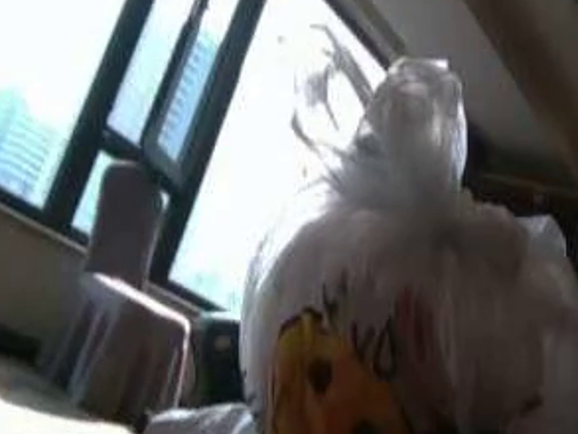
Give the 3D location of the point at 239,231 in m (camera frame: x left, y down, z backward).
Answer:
(0.282, 0.068, -4.101)

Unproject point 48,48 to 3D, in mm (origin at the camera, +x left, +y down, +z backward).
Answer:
(1121, -607, -3401)

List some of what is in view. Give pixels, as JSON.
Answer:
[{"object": "bag", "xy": [417, 304]}]

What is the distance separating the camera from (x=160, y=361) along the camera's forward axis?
3153 mm

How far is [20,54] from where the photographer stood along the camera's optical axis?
3.331 metres

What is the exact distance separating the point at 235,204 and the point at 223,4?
2.908ft

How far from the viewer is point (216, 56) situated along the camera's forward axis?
3926mm

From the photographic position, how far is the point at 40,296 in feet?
11.015

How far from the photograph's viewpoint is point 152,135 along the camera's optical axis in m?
3.736

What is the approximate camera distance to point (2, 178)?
3357 mm

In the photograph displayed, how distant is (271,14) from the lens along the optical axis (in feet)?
13.536

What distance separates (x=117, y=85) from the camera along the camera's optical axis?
3.622 m
